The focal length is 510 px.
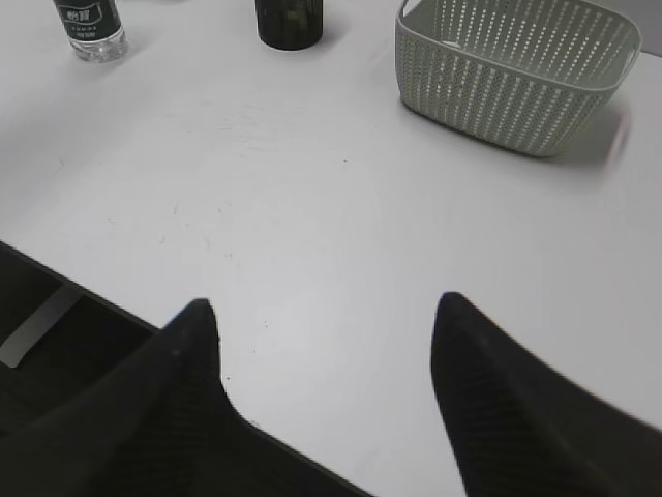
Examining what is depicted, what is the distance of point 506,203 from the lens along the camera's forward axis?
1.475 ft

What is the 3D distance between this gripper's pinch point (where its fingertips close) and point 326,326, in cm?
25.5

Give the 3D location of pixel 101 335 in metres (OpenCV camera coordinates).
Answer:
(-0.517, 0.239, 1.143)

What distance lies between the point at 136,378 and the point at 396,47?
45.5 centimetres

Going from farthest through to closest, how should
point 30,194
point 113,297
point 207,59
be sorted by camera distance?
point 207,59 > point 30,194 > point 113,297

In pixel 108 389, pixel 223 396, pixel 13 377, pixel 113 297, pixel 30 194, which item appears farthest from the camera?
pixel 13 377

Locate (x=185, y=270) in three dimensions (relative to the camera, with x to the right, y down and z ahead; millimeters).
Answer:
(-115, 33, 399)

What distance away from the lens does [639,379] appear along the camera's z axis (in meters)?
0.351

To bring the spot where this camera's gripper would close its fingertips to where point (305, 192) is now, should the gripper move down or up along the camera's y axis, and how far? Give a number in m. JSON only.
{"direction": "up", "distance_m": 0.058}

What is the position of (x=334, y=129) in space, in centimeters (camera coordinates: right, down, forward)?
(0.2, -9.8, 50.5)

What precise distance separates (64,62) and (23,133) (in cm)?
11.5

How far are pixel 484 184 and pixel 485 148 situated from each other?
4.9 cm

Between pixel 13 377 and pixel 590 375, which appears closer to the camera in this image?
pixel 590 375

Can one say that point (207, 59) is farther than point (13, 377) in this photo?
No

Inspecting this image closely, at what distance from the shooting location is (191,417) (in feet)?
0.327

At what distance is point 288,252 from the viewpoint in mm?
412

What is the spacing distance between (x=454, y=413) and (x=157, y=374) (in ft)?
0.197

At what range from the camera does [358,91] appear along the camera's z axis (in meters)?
0.545

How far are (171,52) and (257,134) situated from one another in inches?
6.83

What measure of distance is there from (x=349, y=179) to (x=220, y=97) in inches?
6.89

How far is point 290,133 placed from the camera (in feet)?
1.645

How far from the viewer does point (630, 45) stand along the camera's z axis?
46.9 cm

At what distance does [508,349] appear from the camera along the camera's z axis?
92 millimetres

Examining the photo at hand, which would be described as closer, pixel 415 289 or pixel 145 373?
pixel 145 373

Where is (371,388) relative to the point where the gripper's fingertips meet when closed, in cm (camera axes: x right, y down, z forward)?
(2.7, 8.2, 22.2)

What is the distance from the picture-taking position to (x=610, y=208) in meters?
0.448

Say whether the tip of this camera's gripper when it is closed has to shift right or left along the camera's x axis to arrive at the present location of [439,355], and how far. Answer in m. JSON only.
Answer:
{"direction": "right", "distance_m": 0.025}
